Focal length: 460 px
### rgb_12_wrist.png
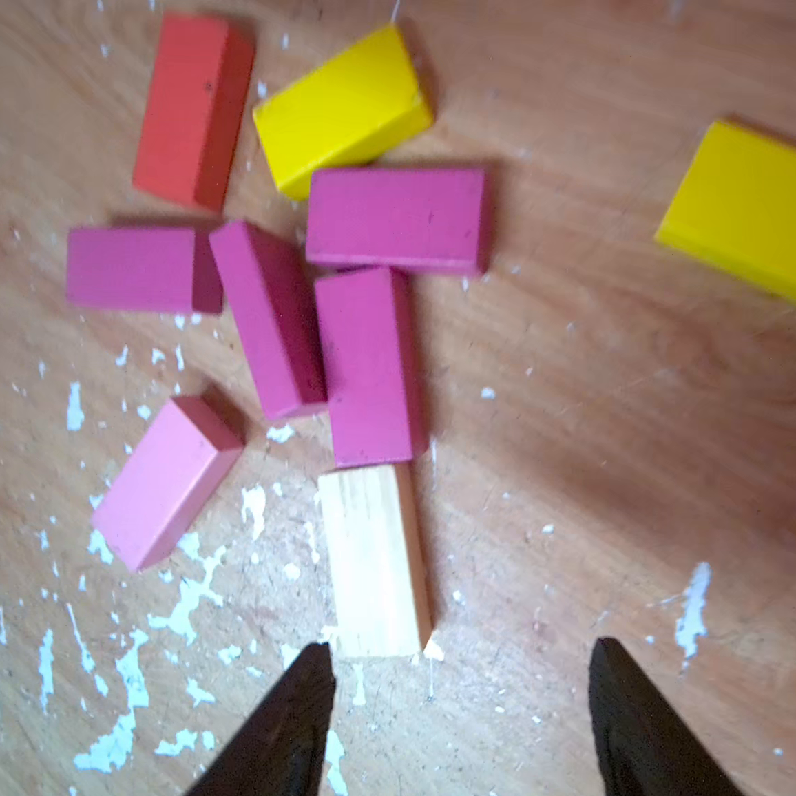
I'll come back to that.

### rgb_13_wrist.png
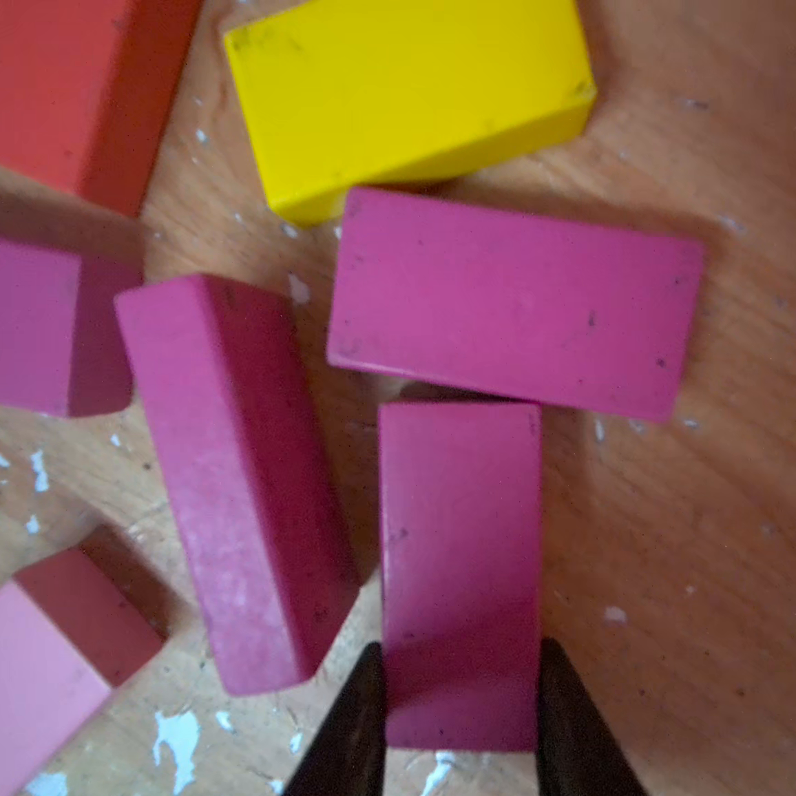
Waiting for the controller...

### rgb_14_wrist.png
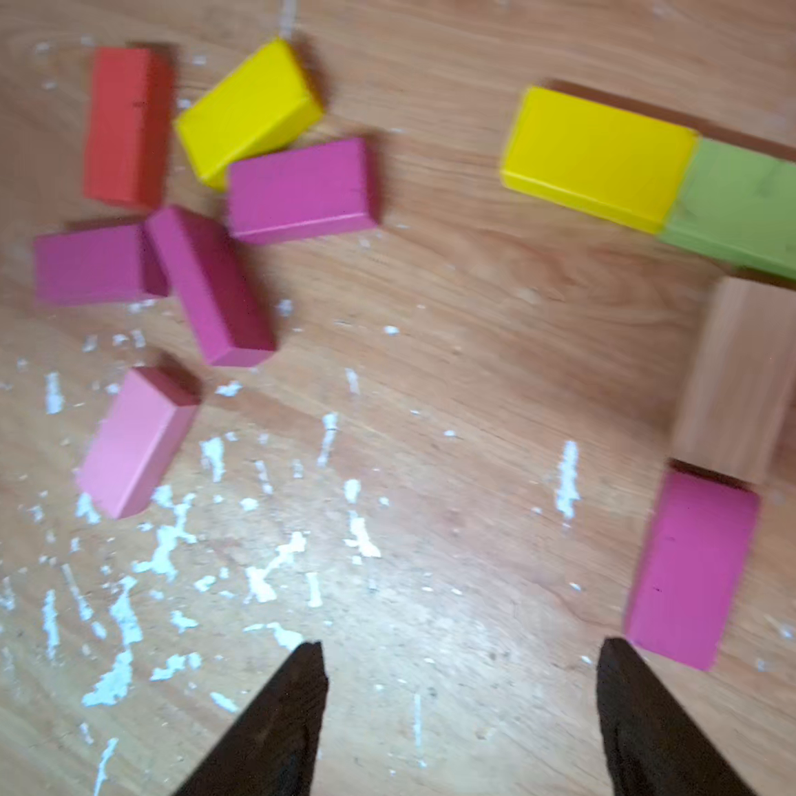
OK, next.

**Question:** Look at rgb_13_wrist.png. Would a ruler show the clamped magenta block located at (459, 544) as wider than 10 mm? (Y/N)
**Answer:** Y

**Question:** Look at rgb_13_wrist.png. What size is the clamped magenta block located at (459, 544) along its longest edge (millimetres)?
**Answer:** Around 59 mm, longest side.

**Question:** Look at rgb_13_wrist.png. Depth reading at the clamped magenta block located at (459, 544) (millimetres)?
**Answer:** 82 mm.

